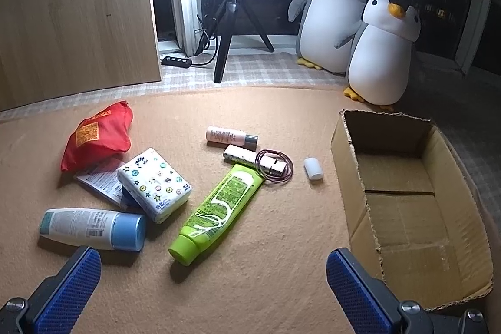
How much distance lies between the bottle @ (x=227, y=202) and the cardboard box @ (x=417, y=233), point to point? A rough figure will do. approximately 0.25 m
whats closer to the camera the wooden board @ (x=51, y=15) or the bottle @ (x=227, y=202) the bottle
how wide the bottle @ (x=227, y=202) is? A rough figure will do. approximately 0.04 m
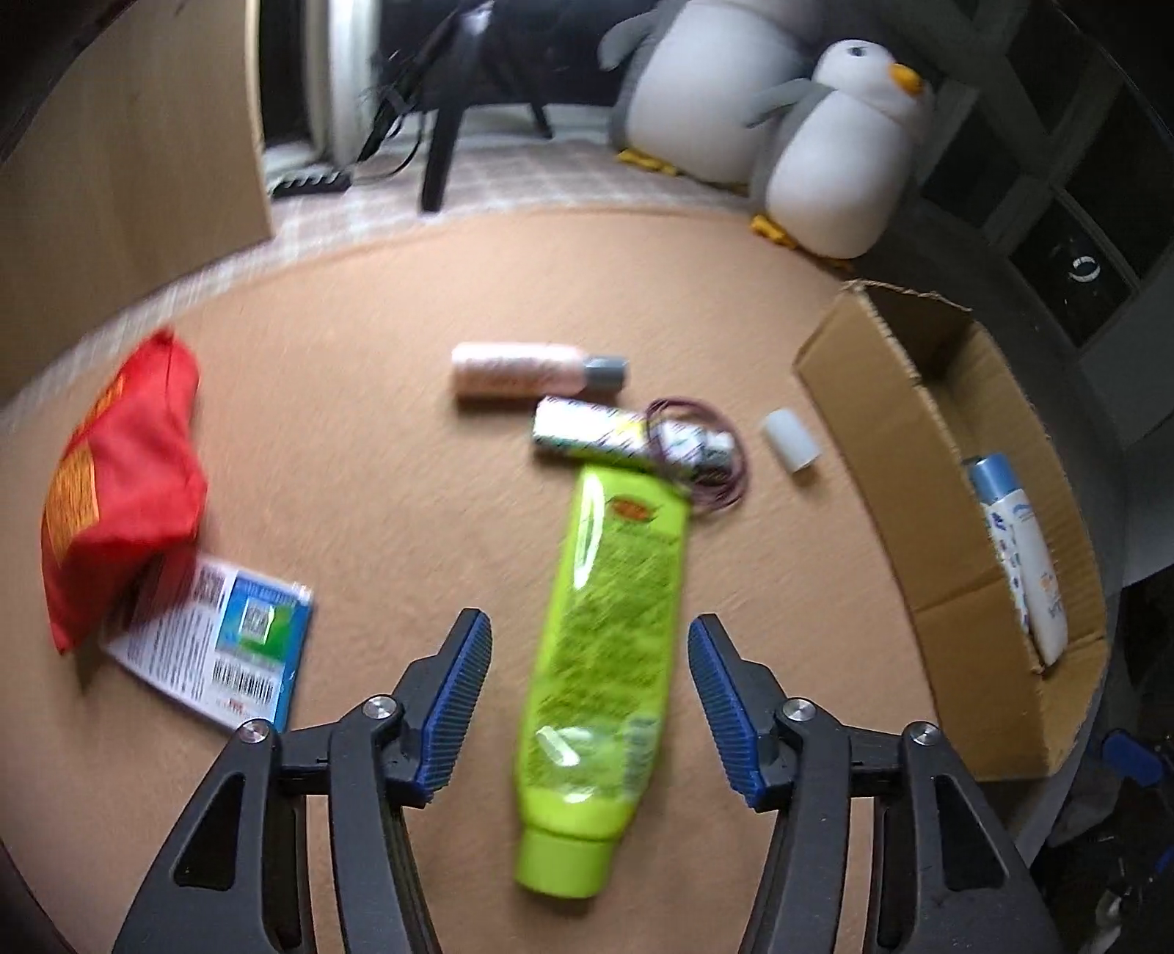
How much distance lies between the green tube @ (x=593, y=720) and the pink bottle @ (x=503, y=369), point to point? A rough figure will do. approximately 0.13 m
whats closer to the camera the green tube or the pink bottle the green tube
